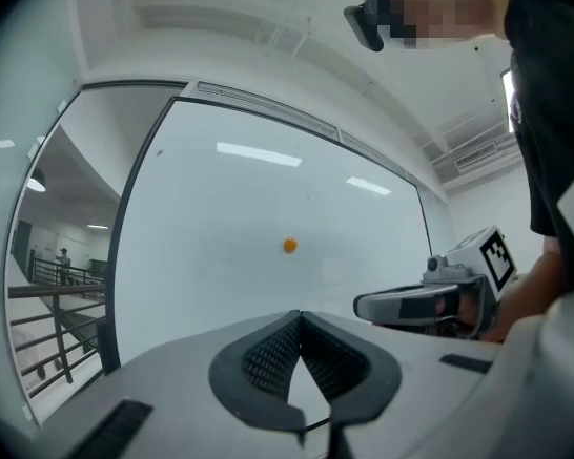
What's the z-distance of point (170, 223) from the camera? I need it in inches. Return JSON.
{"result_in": 10.8}
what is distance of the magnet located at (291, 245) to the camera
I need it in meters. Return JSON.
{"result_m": 0.363}
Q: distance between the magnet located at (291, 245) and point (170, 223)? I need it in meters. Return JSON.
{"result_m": 0.258}
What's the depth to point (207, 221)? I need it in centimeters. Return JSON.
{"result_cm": 30.5}
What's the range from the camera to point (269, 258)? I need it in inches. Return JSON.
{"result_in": 13.3}
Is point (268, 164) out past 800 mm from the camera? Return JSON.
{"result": false}
